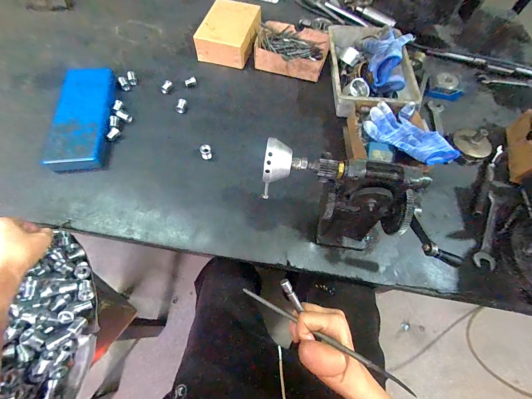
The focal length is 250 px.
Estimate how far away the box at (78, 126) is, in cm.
49.9
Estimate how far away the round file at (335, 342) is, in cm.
31.0
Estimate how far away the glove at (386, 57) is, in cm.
55.6
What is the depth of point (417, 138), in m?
0.458
